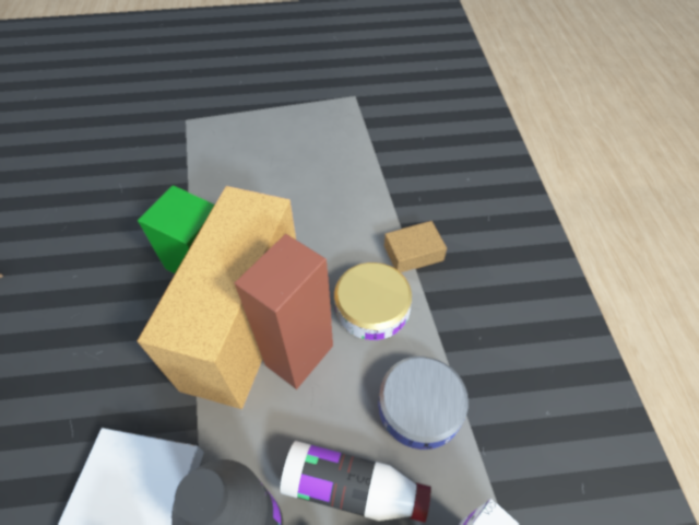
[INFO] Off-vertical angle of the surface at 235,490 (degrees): 30
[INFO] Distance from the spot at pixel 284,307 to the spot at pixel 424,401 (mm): 178
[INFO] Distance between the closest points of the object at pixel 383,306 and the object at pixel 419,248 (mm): 13
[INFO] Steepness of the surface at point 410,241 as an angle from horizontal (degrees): 0
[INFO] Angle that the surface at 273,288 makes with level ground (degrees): 0
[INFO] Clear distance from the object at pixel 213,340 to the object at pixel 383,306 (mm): 56
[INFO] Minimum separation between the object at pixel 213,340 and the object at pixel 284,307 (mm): 6
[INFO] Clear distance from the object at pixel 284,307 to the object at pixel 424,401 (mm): 70
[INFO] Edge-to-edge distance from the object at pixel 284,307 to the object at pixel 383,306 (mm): 22
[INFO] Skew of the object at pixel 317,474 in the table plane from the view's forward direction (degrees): 75
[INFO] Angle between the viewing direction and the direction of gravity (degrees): 34
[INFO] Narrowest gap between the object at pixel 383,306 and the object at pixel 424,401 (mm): 39
